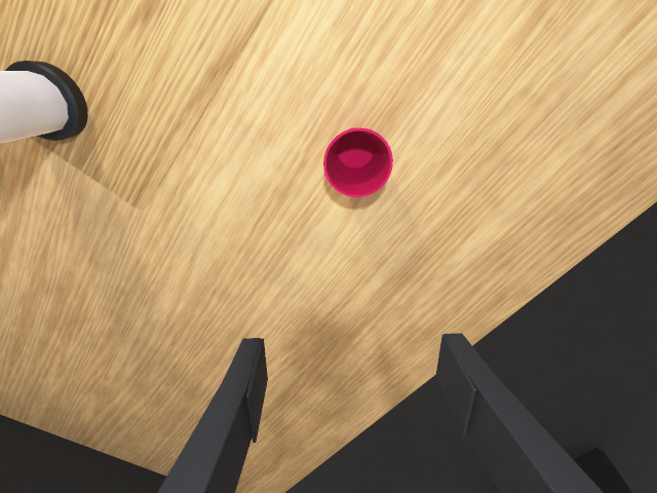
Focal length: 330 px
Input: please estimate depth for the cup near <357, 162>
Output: 44 centimeters
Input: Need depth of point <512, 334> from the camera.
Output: 152 centimeters
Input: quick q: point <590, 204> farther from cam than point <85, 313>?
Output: no
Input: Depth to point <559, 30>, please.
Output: 36 centimeters
